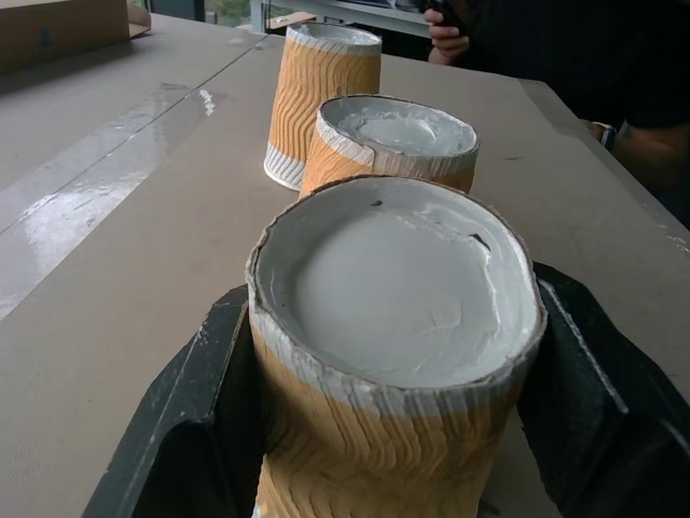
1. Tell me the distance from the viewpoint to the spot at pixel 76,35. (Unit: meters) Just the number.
0.388
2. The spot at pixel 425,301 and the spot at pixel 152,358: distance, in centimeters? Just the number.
11.4
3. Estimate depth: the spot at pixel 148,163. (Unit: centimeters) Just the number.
26.1
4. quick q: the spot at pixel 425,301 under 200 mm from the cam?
Yes
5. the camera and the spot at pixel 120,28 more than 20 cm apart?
Yes
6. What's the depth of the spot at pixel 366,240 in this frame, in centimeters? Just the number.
8.6
